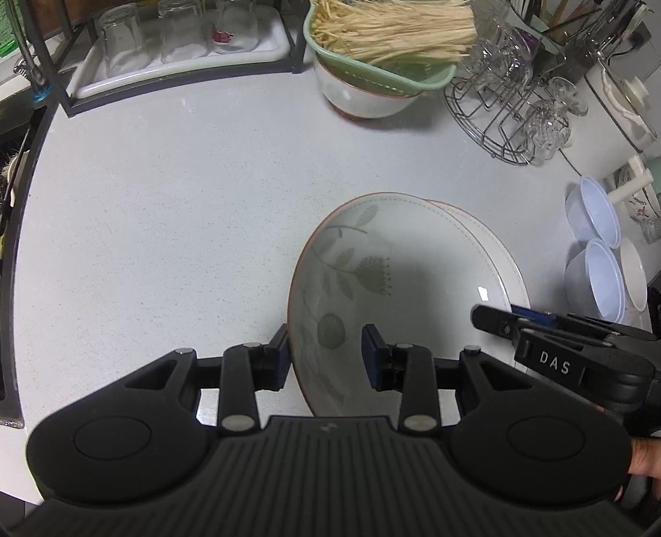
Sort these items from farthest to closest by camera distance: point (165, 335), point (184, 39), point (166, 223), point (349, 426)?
point (184, 39) → point (166, 223) → point (165, 335) → point (349, 426)

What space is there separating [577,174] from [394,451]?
1.916 feet

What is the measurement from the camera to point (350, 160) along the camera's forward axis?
28.4cm

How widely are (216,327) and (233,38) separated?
0.321 m

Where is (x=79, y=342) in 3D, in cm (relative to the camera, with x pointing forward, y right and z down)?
(17.6, -19.7, 6.5)

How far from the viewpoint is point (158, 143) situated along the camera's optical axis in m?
0.246

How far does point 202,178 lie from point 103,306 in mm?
136

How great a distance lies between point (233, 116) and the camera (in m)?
0.274

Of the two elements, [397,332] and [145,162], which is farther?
[145,162]

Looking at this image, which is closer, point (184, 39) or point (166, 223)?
point (166, 223)

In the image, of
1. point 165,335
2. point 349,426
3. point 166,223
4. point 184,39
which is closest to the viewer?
point 349,426

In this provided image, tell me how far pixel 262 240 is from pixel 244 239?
0.014 m

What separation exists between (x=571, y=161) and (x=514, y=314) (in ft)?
1.338

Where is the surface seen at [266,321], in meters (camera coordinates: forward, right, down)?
(0.219, -0.046, 0.045)

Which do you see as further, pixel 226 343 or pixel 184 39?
pixel 184 39

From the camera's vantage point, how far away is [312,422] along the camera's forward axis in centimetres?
6.1

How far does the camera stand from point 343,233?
7.63 inches

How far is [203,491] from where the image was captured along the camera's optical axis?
3.8 centimetres

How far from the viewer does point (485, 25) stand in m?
0.276

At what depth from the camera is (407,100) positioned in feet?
0.819

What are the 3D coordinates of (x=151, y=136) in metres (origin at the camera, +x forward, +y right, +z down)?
(0.247, -0.174, -0.120)

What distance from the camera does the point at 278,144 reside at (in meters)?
0.273

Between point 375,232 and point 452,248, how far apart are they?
0.060 metres
